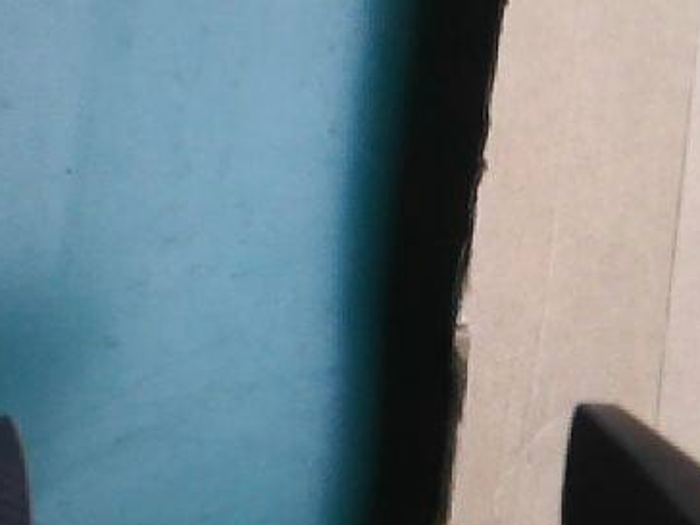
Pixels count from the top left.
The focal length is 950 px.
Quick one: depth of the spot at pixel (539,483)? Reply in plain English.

The depth is 261 mm.

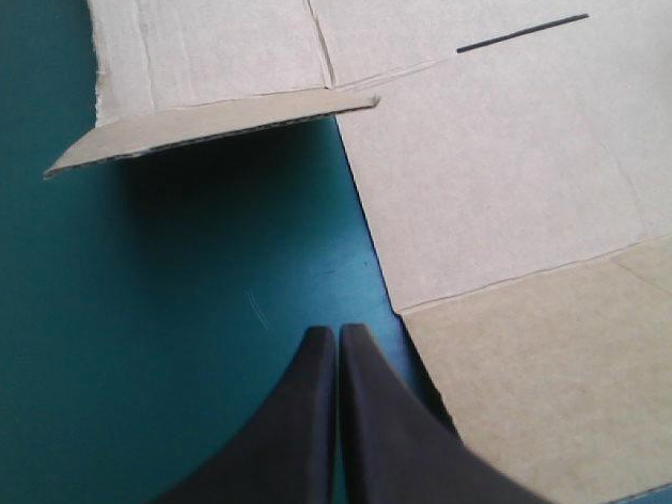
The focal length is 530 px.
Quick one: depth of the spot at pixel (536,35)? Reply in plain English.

The depth is 237 mm.

